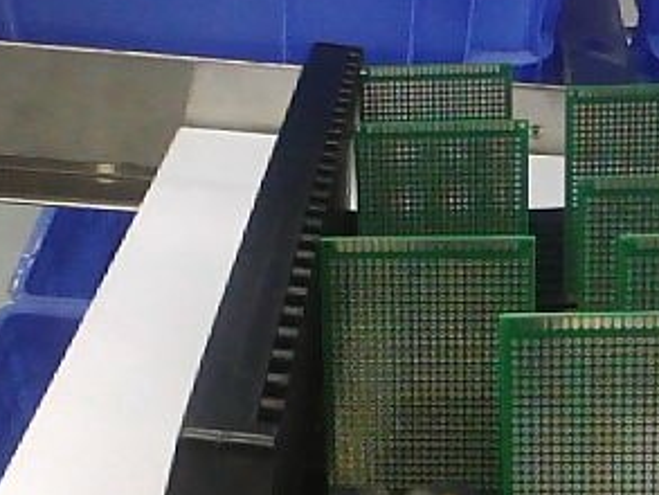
the black rack @ x=239, y=338 depth (from camera) - 10 inches
greater camera distance (pixel x=414, y=421, pixel x=57, y=327) - Pixel x=57, y=327
pixel x=633, y=237 / pixel x=57, y=327 distance - 31 inches
pixel x=248, y=3 camera distance - 22 inches
larger camera distance pixel x=473, y=115 or pixel x=619, y=489 - Pixel x=473, y=115
pixel x=241, y=329 depth value - 10 inches
depth at pixel x=633, y=237 - 12 inches
